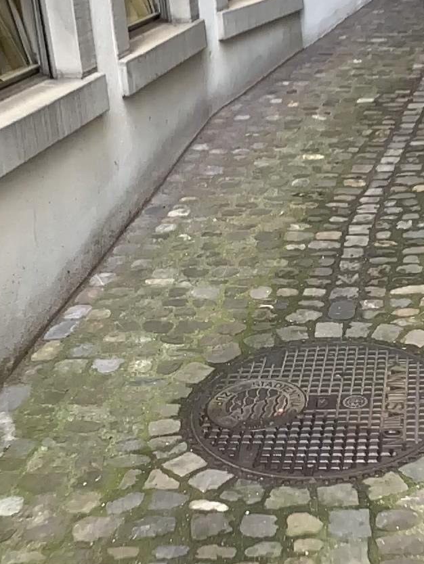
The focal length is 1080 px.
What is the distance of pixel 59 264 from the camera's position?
3636mm

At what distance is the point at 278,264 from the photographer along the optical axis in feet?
12.2

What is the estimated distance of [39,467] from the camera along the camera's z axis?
9.07 feet

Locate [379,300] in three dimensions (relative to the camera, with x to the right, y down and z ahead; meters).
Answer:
(0.53, 0.06, 3.39)

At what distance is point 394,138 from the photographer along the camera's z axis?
481 cm

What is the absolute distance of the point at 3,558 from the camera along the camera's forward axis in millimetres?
2449

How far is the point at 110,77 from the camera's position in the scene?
3.91 metres

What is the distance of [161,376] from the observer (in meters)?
3.11

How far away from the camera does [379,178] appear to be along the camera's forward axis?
436 cm

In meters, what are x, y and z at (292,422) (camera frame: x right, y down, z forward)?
(0.21, 0.36, 2.81)

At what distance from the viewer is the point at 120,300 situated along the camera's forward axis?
3.60 metres
